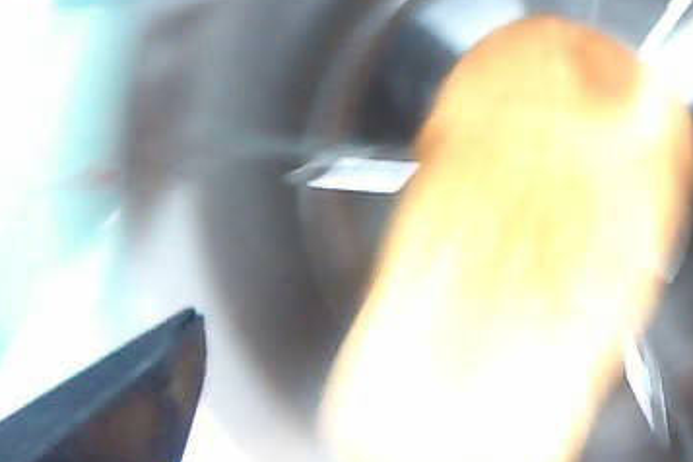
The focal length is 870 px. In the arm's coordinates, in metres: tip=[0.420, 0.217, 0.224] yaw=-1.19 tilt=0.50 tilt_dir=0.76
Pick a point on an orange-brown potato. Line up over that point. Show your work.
Orange-brown potato: pixel (542, 214)
Spot straight below the gripper: (525, 302)
Offset right in the image ≈ 0.002 m
Offset up in the image ≈ 0.016 m
Image right, in the arm's axes = (cos(yaw), sin(yaw)) = (cos(-1.19), sin(-1.19)) = (0.372, -0.928)
Image up, in the arm's axes = (-sin(yaw), cos(yaw)) = (0.928, 0.372)
Move = offset right · image right + offset up · image up = 0.002 · (0.372, -0.928) + 0.016 · (0.928, 0.372) = (0.016, 0.004) m
Goal = tip + move = (0.420, 0.217) + (0.016, 0.004) = (0.436, 0.221) m
Distance to move = √(0.016² + 0.004²) = 0.016 m
Lined up already (within 0.02 m)? 0.016 < 0.02, so yes
